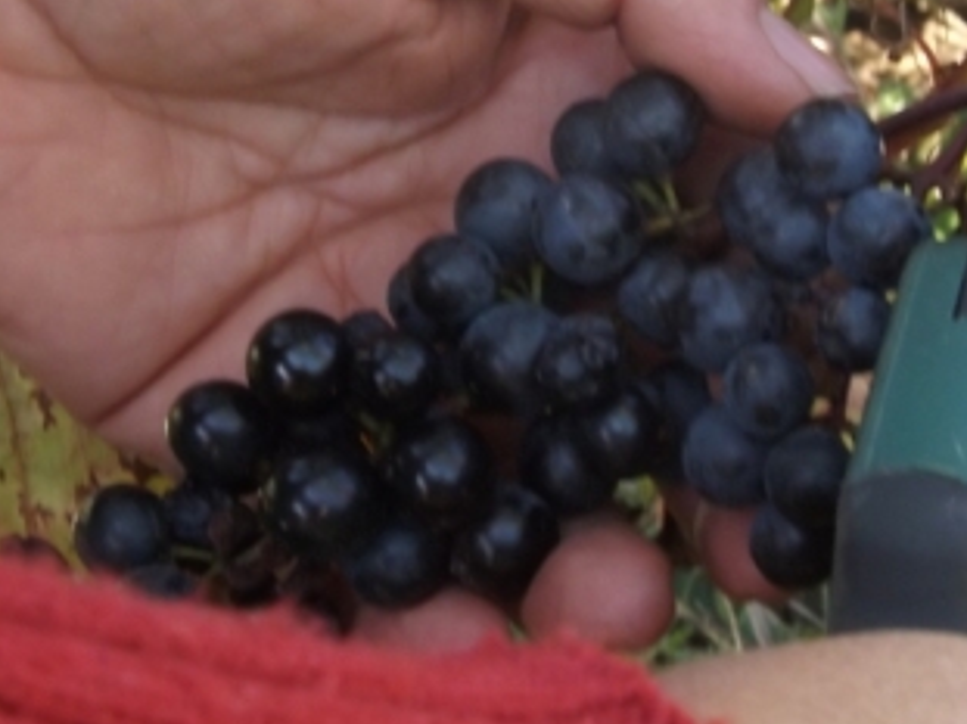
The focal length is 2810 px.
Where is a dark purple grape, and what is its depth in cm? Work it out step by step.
Position in the image: (772, 215)
Edge pixels: (732, 163), (816, 271)
Span in pixels = sqrt((816 - 732)**2 + (271 - 163)**2) = 137 px
Actual span ~ 1.7 cm
Depth = focal length * actual span / span in pixels = 2810 * 1.7 / 137 = 34.9 cm
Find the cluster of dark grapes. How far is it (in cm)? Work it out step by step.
Position in the image: (548, 371)
Edge pixels: (88, 563), (915, 209)
Span in pixels = sqrt((915 - 88)**2 + (563 - 209)**2) = 900 px
Actual span ~ 11.8 cm
Depth = focal length * actual span / span in pixels = 2810 * 11.8 / 900 = 36.8 cm
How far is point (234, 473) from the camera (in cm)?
37.9
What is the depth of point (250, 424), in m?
0.378
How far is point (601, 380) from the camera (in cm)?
36.0
